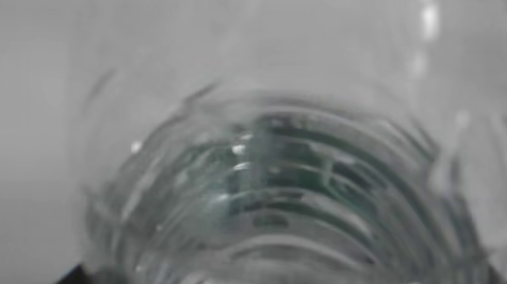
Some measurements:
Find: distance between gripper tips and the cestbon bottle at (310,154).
about 8.5 cm

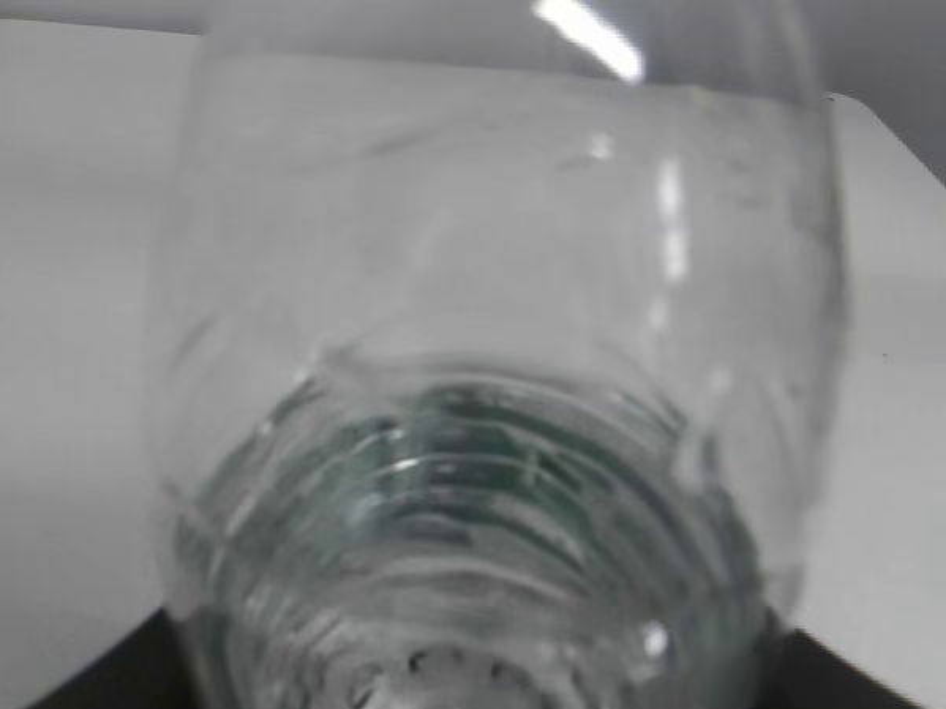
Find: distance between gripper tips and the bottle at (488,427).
about 9.0 cm

